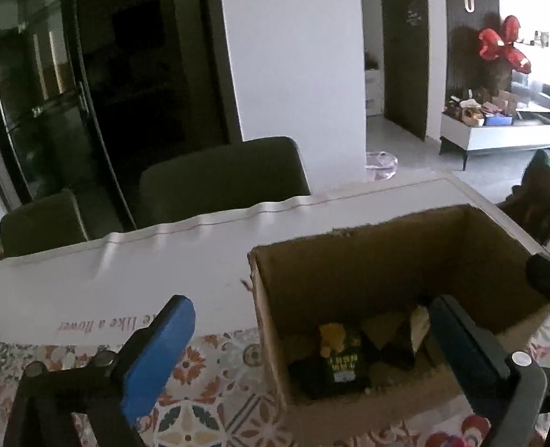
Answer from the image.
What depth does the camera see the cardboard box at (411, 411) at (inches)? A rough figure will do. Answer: 8in
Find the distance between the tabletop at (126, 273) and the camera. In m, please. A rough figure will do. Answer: 0.49m
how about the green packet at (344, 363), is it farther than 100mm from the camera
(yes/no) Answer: yes
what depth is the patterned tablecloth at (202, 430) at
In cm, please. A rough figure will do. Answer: 25cm
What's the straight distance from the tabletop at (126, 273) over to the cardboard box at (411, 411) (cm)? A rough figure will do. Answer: 49cm
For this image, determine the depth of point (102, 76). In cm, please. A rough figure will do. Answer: 113cm
